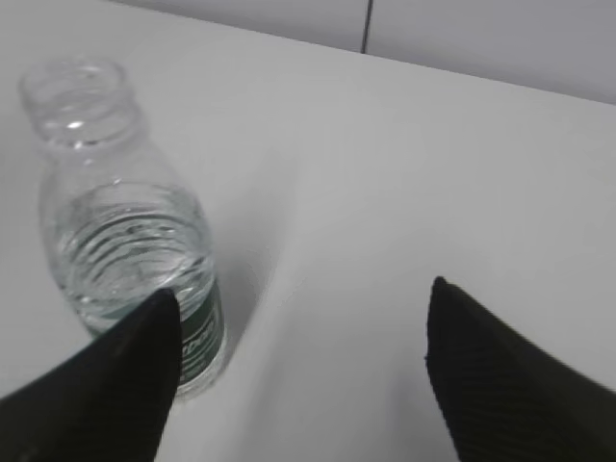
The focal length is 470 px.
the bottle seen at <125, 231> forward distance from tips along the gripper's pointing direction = 4.4 cm
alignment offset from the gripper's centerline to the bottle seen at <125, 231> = Left by 6.0 cm / up by 0.2 cm
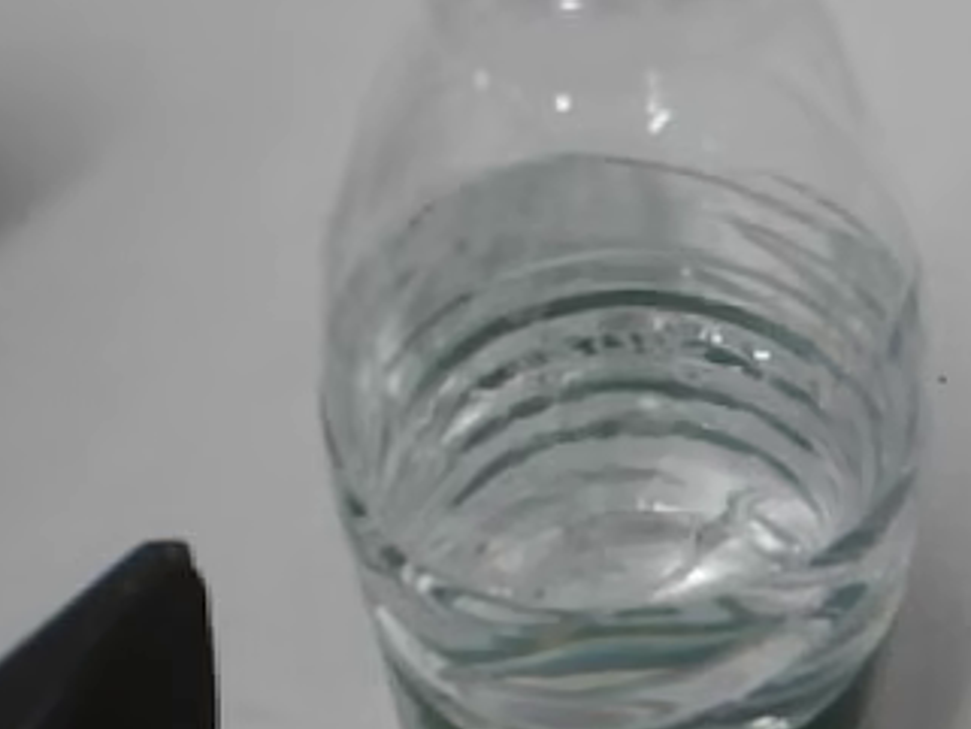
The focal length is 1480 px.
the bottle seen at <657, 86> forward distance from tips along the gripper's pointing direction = 24.2 cm
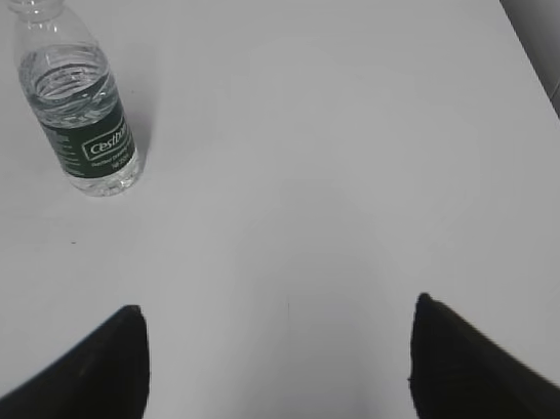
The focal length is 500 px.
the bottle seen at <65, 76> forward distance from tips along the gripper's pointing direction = 24.0 cm
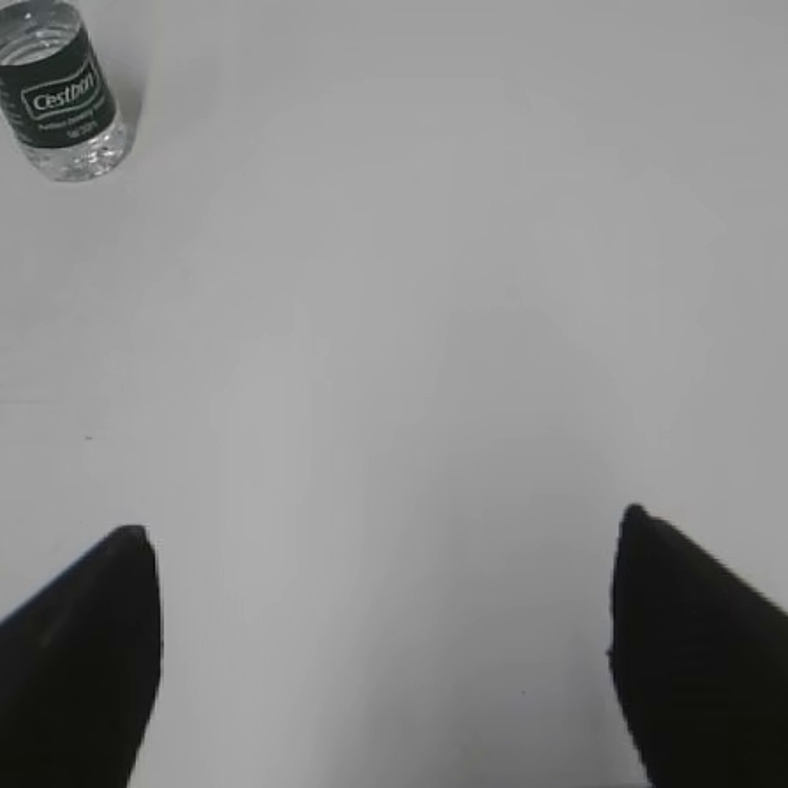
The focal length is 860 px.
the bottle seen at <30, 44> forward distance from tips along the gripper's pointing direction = 37.8 cm
